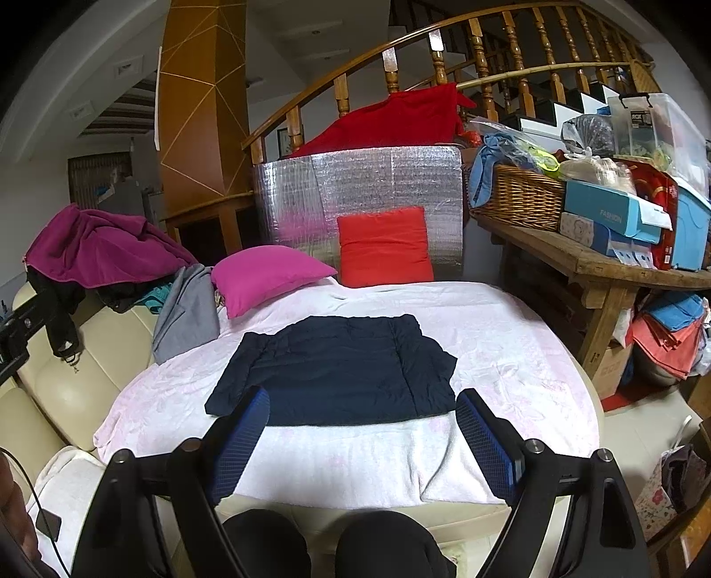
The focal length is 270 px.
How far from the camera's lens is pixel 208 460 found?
0.222 feet

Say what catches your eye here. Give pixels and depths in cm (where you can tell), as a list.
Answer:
- red pillow (385, 247): 115.5 cm
- wooden bench (600, 262)
- magenta pillow (267, 274): 86.7 cm
- silver panel (360, 187): 117.6 cm
- dark navy garment (338, 369): 55.7 cm

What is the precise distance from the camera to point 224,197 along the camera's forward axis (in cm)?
102.2

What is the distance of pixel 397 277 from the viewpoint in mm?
1109

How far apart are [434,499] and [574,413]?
348mm

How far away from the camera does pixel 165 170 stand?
95.1 centimetres

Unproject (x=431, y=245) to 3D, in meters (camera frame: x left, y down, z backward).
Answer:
(-0.345, -0.321, -1.269)

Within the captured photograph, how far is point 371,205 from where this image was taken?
3.979 feet

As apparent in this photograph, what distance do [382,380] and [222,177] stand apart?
3.532 feet

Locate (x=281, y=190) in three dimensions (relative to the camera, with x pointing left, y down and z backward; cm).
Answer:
(37.8, -58.6, -119.4)

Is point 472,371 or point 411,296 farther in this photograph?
point 411,296

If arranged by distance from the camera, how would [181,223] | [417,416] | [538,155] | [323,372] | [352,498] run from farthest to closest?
1. [181,223]
2. [538,155]
3. [323,372]
4. [417,416]
5. [352,498]

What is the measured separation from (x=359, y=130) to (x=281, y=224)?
59.4 cm

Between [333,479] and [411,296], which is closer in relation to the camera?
[333,479]

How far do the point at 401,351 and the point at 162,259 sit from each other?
90.1 centimetres

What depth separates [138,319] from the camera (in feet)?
2.37

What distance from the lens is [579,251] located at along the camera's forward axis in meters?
0.53

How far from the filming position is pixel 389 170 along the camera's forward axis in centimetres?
112.0
